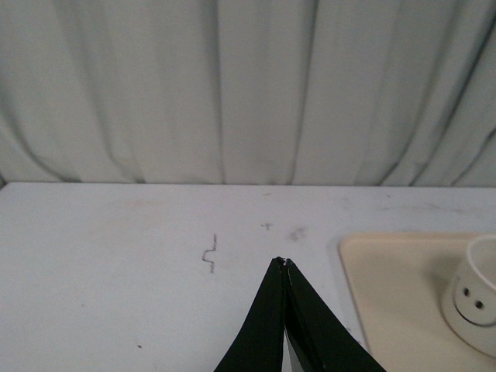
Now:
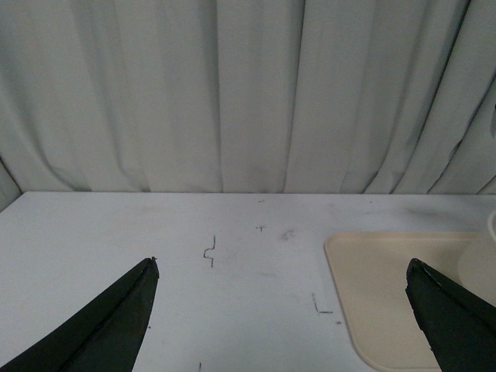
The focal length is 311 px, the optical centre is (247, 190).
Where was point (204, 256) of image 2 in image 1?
[204, 259]
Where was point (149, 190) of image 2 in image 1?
[144, 181]
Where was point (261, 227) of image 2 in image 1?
[267, 225]
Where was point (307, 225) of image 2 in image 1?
[318, 223]
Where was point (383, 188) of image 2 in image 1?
[403, 180]
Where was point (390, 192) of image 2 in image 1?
[411, 184]
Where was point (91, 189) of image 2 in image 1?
[80, 180]
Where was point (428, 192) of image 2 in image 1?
[453, 185]
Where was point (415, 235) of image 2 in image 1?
[440, 236]
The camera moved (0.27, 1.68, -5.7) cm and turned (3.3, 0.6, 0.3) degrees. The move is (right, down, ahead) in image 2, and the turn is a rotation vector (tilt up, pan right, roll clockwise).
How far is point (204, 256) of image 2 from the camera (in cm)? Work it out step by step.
In image 1: (204, 259)
Lens distortion: small
With the camera's turn undone = (204, 259) rotated by (-3.3, -0.6, -0.3) degrees = (200, 278)
Parallax in y = 278 - 256 = 22 px
Pixels from centre = 278 - 190 = 88 px
Depth = (focal length * move down - pixels from centre * move ahead) / parallax = (311 * 1.68 - 88 * (-5.7)) / 22 = (522.48 - (-501.6)) / 22 = 1024.08 / 22 = 46.5 cm
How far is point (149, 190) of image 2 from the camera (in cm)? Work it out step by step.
In image 1: (144, 181)
Lens distortion: small
With the camera's turn undone = (144, 181) rotated by (-3.3, -0.6, -0.3) degrees = (140, 199)
Parallax in x = 140 - 149 = -9 px, too small to triangulate
Depth: about 60.8 cm
